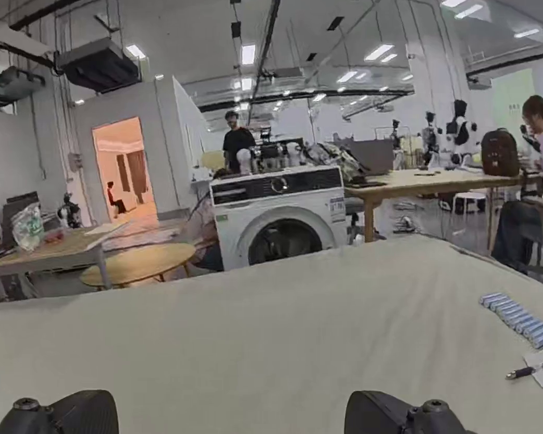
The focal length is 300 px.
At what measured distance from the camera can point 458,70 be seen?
5225 mm

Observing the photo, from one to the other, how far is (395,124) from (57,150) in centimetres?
699.8

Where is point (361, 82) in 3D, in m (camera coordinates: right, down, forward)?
(2.664, -3.944, 7.949)

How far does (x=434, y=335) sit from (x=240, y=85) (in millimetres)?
8415

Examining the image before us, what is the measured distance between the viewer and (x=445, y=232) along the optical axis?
2963mm

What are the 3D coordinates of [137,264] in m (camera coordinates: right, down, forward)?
(-0.807, 0.275, 1.650)

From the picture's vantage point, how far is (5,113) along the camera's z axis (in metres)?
3.958

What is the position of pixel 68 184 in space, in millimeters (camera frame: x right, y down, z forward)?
(-3961, -776, 4918)

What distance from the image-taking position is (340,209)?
51.87 inches

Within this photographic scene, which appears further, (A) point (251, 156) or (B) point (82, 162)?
(B) point (82, 162)

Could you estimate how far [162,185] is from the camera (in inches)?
232.24

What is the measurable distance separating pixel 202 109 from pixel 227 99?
2.463 feet

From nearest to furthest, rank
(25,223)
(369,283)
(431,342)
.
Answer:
(431,342) < (369,283) < (25,223)

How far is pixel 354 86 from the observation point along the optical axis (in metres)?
8.022

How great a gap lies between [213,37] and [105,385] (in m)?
8.653

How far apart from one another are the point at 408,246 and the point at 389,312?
1.577 feet

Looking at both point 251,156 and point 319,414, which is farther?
point 251,156

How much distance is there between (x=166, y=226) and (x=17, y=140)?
358.6 cm

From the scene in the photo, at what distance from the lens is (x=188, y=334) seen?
57.8 centimetres

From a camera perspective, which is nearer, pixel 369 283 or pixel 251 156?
pixel 369 283

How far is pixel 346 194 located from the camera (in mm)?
1330

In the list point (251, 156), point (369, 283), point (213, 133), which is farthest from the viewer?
point (213, 133)

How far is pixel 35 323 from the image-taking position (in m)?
0.668
